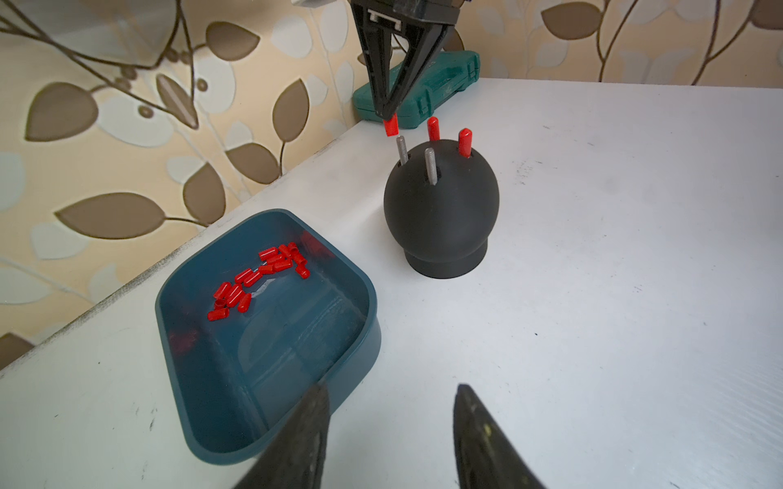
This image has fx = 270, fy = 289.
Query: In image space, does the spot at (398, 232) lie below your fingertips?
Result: No
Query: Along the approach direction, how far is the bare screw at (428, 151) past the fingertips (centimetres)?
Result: 16.8 centimetres
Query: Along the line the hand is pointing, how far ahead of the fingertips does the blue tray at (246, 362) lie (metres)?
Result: 0.143 metres
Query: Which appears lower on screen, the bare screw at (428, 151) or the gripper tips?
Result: The gripper tips
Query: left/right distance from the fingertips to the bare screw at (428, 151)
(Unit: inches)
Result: Right 1.2 inches
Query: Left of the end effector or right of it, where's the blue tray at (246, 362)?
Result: Left
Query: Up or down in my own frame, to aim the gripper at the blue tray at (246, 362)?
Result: Down
